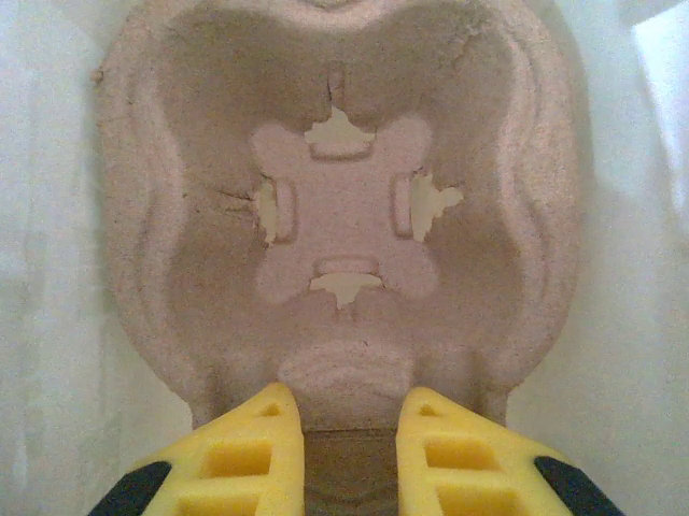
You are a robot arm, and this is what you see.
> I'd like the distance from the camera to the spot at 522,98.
Around 8.9 centimetres.
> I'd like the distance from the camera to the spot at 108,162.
Around 9.2 centimetres.
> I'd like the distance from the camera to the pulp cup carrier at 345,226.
Around 12.4 centimetres.
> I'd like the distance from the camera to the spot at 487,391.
Around 8.5 centimetres.
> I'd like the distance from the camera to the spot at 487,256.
Around 9.7 centimetres.
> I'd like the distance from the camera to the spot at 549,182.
Around 8.7 centimetres.
